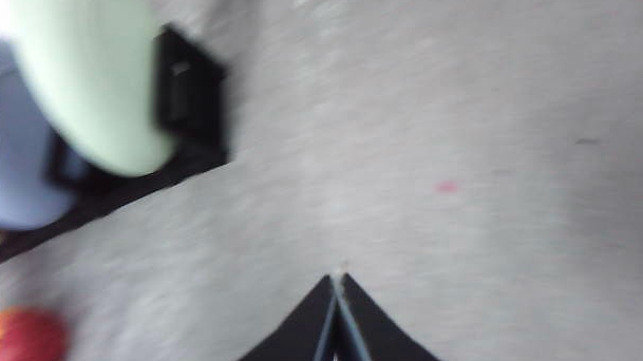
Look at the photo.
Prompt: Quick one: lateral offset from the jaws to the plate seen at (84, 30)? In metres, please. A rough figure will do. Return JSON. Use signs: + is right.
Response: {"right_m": -0.19}

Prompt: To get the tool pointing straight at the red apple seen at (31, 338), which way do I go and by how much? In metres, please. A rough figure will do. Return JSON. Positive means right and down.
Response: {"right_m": -0.28, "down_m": 0.21}

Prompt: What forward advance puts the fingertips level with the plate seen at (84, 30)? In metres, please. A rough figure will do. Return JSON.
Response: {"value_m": 0.27}

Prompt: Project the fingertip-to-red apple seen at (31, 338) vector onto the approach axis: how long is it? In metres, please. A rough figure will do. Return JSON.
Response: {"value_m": 0.25}

